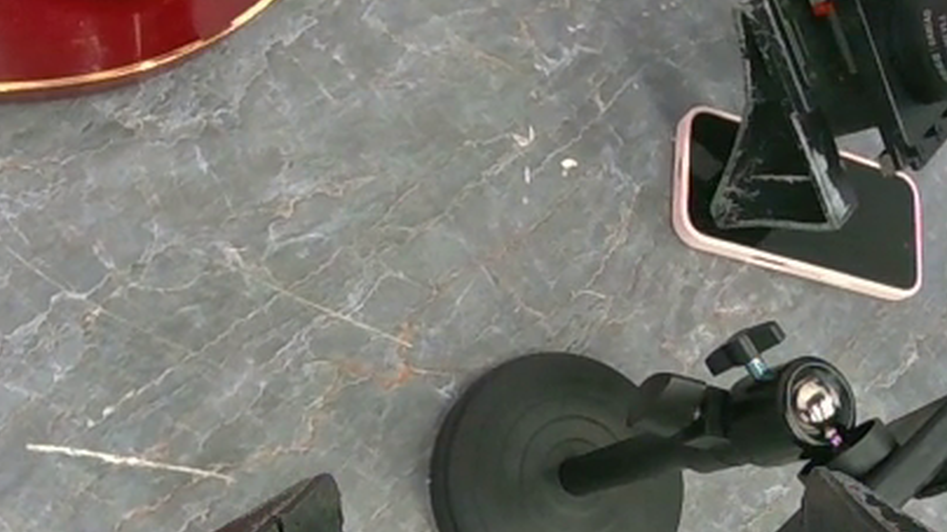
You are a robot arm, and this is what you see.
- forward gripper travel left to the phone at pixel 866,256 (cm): 28.3
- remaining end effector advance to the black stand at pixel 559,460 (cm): 13.6
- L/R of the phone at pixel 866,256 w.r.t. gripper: right
